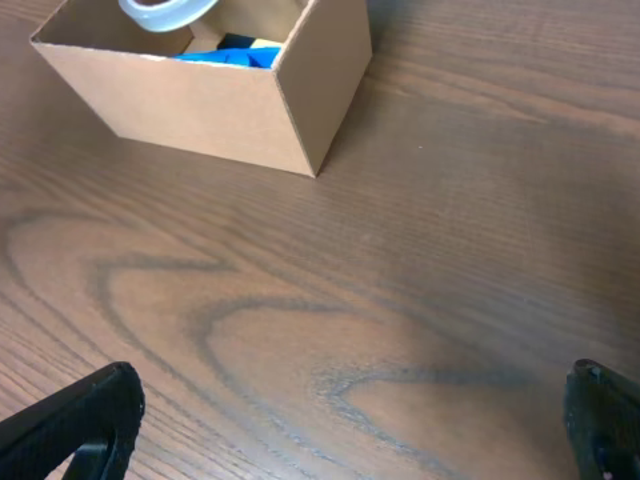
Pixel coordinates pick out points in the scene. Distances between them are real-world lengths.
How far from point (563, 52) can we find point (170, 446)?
0.392m

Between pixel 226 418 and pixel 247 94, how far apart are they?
0.191m

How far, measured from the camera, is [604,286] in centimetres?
23.9

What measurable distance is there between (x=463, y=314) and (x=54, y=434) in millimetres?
220

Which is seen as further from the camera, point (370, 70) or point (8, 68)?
point (8, 68)

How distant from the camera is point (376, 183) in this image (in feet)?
1.008

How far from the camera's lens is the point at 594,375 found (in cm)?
8.2

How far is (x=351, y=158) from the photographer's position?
0.322 metres

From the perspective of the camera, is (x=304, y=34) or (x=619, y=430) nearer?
(x=619, y=430)

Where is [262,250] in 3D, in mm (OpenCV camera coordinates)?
(-39, 7, 302)

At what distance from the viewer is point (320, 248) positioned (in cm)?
29.3

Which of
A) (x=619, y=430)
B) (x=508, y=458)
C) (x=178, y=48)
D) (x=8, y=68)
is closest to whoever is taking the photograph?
(x=619, y=430)

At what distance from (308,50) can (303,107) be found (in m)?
0.034

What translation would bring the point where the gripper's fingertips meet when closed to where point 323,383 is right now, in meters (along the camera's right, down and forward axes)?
(-0.004, 0.049, 0.156)

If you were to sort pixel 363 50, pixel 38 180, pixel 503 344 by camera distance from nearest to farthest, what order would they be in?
pixel 503 344 → pixel 363 50 → pixel 38 180

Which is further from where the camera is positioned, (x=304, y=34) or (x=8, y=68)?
(x=8, y=68)

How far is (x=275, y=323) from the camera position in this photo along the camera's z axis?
27.5 centimetres

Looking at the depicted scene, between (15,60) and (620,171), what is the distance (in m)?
0.581

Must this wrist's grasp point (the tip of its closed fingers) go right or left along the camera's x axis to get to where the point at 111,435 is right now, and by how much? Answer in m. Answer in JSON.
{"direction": "left", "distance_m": 0.047}

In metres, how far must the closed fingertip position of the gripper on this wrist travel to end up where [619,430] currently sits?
0.052

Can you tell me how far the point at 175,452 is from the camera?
0.252 metres

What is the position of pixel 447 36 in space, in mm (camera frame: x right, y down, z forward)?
(109, -174, 361)

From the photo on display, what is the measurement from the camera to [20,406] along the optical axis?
0.946 ft

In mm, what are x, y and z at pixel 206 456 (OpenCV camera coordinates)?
(-64, 122, 247)

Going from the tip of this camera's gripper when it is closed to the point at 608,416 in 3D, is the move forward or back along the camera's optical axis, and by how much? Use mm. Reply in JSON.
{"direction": "back", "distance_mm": 19}

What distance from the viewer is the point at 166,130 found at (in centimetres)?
33.8

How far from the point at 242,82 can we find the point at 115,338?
0.610 ft
